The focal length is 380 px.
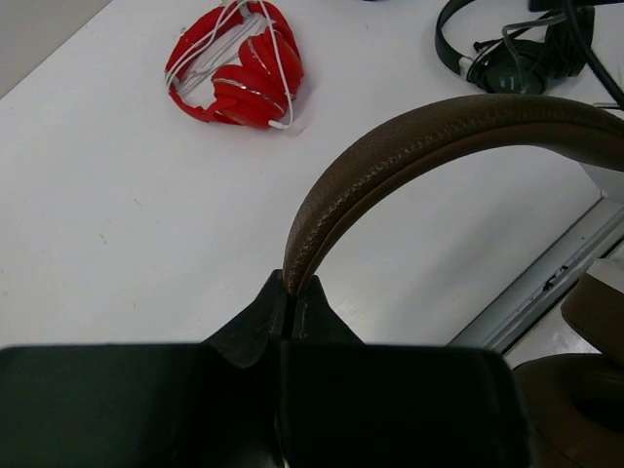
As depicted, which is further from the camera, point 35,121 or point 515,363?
point 35,121

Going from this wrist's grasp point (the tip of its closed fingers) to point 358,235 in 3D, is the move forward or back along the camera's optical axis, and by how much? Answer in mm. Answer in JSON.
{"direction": "forward", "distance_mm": 280}

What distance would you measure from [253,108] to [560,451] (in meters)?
0.398

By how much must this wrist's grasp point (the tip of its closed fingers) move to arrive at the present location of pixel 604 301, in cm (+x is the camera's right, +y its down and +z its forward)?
(13.0, 1.1, 1.1)

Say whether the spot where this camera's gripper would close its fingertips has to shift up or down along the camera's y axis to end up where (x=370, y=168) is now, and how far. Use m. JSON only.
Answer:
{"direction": "up", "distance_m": 0.036}

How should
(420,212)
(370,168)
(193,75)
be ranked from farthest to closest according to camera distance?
1. (193,75)
2. (420,212)
3. (370,168)

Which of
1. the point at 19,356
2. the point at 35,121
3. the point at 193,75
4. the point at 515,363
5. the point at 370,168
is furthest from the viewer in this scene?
the point at 35,121

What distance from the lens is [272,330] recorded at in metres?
0.088

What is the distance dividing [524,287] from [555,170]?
0.433ft

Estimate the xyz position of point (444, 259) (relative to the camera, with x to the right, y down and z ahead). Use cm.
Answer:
(14.0, 2.4, 40.6)

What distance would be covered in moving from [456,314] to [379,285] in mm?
83

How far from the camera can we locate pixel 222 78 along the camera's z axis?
42.6cm

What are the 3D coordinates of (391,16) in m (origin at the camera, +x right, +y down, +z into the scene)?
(0.103, -0.286, 0.491)

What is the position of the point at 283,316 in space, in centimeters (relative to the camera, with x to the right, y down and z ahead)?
(-0.7, 2.0, 9.8)

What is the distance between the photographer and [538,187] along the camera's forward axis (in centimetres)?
40.5

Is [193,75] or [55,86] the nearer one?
[193,75]

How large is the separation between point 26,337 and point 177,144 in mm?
310

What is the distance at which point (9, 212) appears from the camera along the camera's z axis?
0.533 m

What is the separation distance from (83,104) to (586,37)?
2.090 feet

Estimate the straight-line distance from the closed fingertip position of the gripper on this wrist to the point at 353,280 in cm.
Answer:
27.6

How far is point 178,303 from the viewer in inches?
17.76

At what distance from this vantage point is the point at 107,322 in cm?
46.2

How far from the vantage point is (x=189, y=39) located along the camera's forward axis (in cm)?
51.2

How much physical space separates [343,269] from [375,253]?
0.129ft

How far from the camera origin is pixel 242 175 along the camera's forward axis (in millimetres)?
476

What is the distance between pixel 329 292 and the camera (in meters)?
0.421
